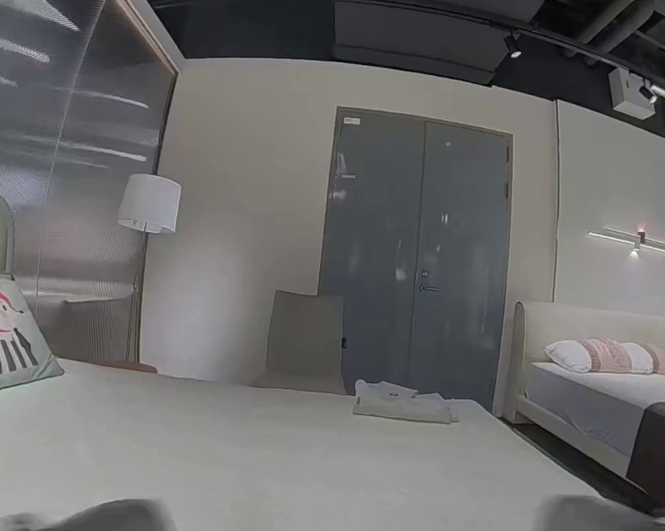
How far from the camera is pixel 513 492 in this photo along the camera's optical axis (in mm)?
598

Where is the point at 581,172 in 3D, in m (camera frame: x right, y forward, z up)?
(2.139, 2.985, 0.881)

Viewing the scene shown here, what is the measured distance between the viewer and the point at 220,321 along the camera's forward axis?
2844 millimetres

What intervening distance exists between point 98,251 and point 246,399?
1759 mm

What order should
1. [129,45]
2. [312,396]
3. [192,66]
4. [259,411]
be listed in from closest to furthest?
1. [259,411]
2. [312,396]
3. [129,45]
4. [192,66]

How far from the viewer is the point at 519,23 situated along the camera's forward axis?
2.19m

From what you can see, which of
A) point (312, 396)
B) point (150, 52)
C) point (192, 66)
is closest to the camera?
point (312, 396)

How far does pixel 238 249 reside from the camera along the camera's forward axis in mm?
2911

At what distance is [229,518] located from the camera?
18.86 inches

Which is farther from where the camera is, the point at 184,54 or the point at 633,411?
the point at 184,54

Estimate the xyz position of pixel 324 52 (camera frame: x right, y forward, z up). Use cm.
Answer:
(-8.8, 307.6, 180.2)

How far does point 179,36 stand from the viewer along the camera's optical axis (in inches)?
122.61

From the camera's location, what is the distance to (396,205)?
298.0 centimetres

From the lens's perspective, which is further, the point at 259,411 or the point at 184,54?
the point at 184,54

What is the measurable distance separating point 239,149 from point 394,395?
2.42m

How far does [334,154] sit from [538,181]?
1.69m

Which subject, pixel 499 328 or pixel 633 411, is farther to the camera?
pixel 499 328

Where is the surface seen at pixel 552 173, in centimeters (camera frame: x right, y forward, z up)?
(184.4, 301.6, 83.6)

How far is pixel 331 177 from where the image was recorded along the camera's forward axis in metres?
2.99

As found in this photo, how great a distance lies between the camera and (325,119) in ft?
9.94

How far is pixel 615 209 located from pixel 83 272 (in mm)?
4134

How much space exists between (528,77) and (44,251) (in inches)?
151.80

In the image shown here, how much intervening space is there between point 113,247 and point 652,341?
4244mm
